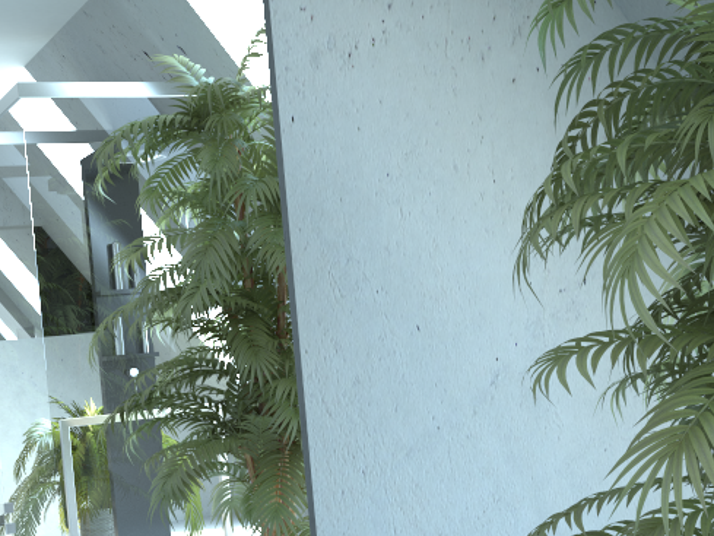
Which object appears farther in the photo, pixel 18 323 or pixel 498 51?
pixel 498 51

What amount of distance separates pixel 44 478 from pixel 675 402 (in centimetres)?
130

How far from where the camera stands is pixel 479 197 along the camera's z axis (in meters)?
2.96

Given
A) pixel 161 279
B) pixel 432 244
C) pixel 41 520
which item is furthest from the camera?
pixel 432 244

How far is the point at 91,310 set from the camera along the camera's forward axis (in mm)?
2541

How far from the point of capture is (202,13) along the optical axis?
271 centimetres

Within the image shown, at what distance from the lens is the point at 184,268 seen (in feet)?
8.66

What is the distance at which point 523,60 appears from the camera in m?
3.04

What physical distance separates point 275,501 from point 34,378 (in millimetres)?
573

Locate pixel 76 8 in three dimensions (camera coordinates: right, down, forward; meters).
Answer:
(-0.56, -0.51, 2.58)

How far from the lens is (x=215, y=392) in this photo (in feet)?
8.68

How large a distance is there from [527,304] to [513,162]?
323 mm

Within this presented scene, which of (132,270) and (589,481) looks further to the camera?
(589,481)

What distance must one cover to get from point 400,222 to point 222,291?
44 centimetres

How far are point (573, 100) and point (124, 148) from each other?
110cm

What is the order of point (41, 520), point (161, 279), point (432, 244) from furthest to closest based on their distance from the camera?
point (432, 244) → point (161, 279) → point (41, 520)

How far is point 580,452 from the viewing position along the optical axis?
3.03 m

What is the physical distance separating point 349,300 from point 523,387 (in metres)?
0.48

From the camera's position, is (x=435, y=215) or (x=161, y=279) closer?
(x=161, y=279)

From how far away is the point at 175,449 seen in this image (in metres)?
2.59

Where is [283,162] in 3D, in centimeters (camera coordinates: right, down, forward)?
(-15, -22, 274)

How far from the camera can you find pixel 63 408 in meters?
2.50

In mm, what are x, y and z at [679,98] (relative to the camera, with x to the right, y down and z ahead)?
(539, -281, 2255)
